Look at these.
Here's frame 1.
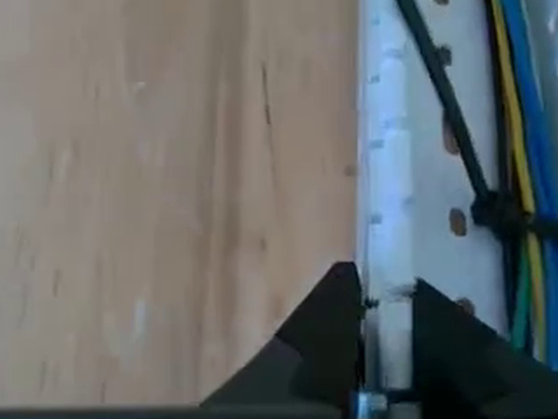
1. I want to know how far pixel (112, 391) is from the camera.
131 millimeters
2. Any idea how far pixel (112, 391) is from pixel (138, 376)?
7 millimeters
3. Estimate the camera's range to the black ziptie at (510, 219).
133 millimeters
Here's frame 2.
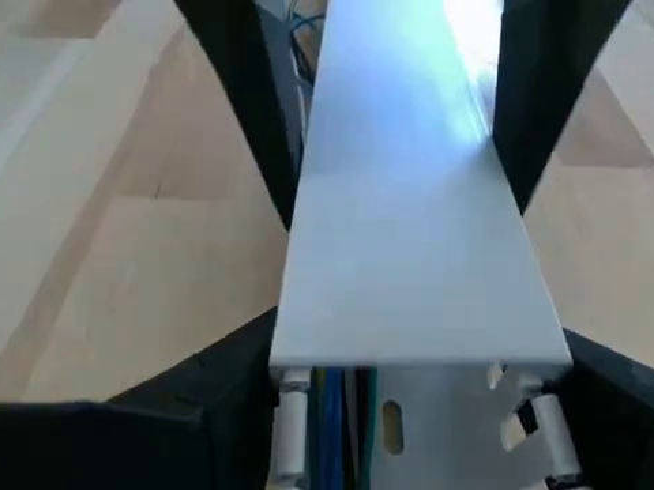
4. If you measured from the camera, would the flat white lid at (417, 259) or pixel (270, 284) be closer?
the flat white lid at (417, 259)
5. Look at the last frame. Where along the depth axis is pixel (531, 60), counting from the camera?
92 millimeters
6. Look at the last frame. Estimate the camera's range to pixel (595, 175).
175 millimeters
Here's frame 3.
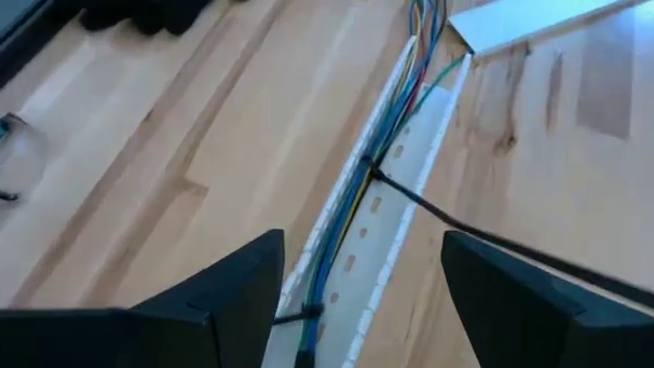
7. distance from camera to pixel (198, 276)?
75 millimeters
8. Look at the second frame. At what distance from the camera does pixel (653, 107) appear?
204 millimeters
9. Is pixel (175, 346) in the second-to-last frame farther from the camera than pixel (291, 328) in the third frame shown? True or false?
false
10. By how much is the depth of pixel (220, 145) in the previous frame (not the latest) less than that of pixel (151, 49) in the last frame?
165 millimeters
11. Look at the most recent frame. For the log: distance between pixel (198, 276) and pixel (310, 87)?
276 millimeters
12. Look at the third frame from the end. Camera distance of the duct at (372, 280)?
92 millimeters
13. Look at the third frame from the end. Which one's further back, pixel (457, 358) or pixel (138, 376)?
pixel (138, 376)
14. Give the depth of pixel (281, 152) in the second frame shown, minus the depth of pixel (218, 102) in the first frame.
-55 millimeters
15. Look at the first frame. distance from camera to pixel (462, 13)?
163 millimeters
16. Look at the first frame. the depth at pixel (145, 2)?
179 millimeters
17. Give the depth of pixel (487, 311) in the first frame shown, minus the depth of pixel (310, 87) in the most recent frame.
-200 millimeters
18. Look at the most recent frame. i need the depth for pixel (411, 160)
288 millimeters
